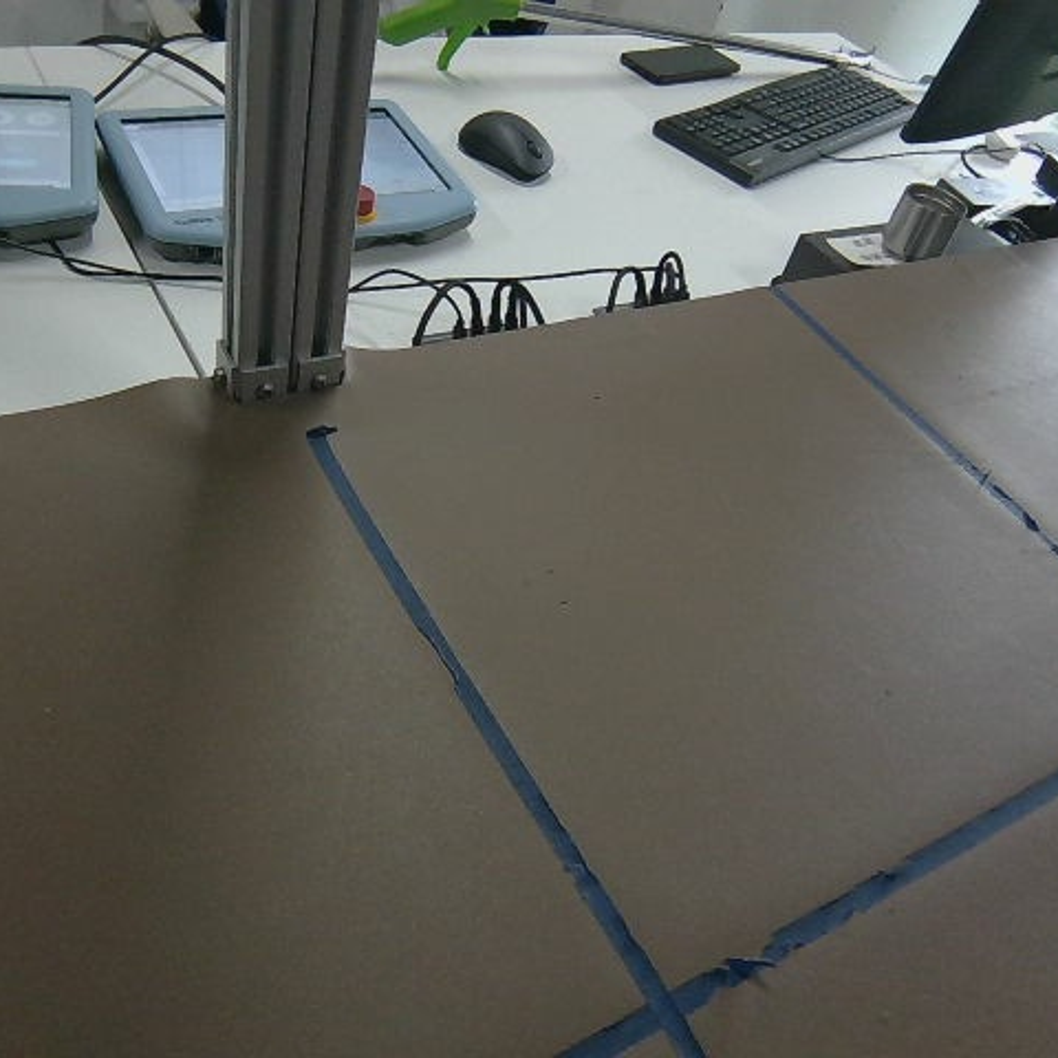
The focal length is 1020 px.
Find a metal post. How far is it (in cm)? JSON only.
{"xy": [298, 54], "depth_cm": 45.0}
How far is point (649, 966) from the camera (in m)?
0.398
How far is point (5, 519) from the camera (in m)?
0.491
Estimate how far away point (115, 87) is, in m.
1.011
